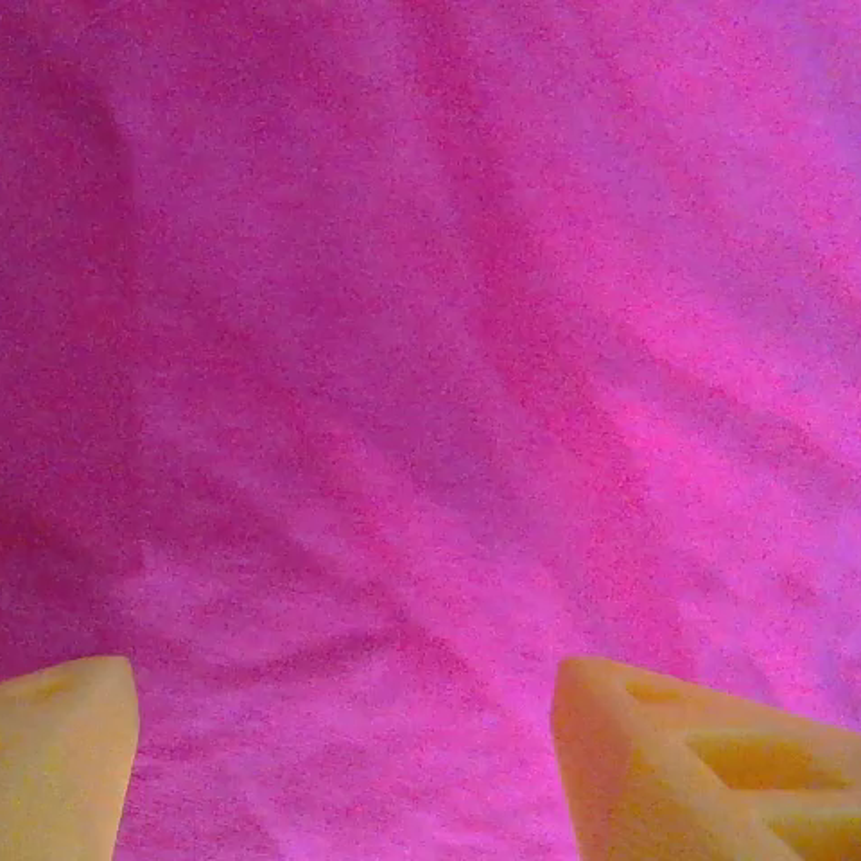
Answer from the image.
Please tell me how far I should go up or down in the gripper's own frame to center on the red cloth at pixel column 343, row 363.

up: 1.4 in

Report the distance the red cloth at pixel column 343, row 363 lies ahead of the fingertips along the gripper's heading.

roughly 1.2 in

